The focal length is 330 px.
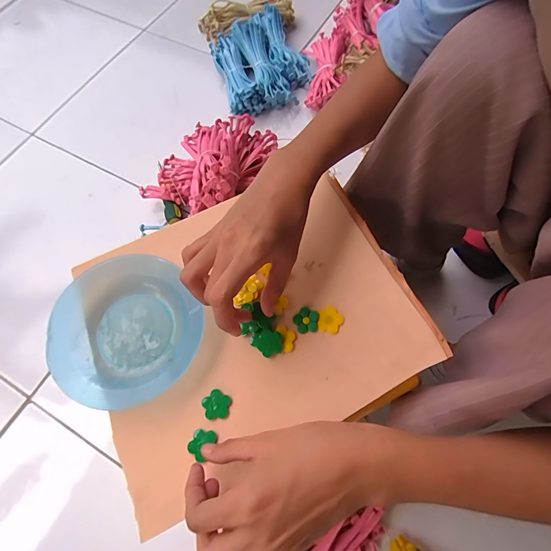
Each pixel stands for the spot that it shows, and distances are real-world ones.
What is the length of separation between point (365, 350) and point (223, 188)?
35.0cm

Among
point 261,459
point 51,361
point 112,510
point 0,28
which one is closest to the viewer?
point 261,459

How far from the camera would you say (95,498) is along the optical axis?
587 mm

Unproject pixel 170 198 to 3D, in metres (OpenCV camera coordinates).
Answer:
(-0.191, -0.141, 0.606)

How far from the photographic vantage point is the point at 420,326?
299 mm

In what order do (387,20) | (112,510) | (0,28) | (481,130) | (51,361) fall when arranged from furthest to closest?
(0,28), (112,510), (387,20), (51,361), (481,130)

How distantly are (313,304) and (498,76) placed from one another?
0.211 meters

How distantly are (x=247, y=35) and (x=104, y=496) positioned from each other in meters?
0.932

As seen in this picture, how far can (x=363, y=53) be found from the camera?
0.680m

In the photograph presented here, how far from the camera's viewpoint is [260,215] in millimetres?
246

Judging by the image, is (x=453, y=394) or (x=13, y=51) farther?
(x=13, y=51)

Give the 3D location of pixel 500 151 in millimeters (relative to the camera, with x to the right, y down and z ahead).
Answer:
(162, -89, 239)

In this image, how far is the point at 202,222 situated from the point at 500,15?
0.917 ft

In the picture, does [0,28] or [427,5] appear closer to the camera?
[427,5]

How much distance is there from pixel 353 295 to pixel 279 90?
1.791 ft

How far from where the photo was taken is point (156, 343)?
298 millimetres

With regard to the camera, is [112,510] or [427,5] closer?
[427,5]

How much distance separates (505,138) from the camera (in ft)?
0.758

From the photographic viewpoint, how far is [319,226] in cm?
33.4

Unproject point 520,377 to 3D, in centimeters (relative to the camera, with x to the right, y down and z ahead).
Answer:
(14.9, 6.2, 20.3)

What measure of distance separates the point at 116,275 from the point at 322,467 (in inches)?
9.20

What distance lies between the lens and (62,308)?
0.290 metres

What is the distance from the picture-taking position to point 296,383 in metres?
0.287
